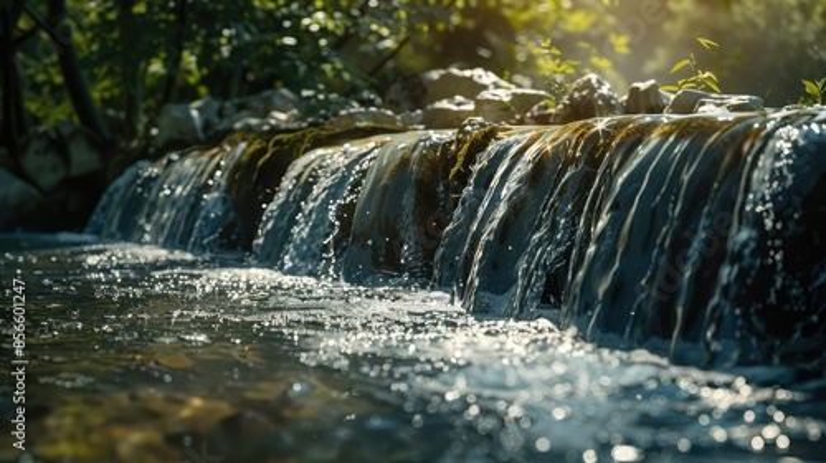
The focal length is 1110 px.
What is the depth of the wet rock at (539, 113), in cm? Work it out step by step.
Edges: (526, 113), (554, 113)
True size ≈ 22.2 cm
Apparent size = 554 - 526 = 28 px
Distance from the camera = focal length · true size / apparent size = 1110 · 22.2 / 28 = 880.1 cm
